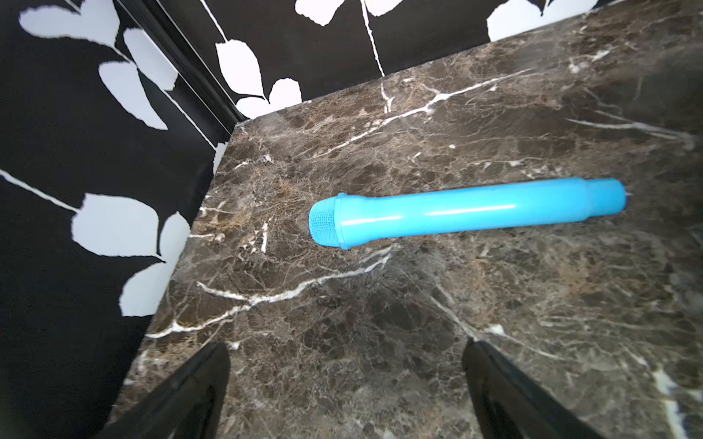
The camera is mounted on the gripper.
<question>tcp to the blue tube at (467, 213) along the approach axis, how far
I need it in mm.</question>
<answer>111 mm</answer>
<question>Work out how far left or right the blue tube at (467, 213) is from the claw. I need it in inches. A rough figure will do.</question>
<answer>4 in to the right</answer>
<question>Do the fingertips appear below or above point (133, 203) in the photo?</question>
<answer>below</answer>
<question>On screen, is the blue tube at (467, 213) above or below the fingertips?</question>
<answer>above</answer>
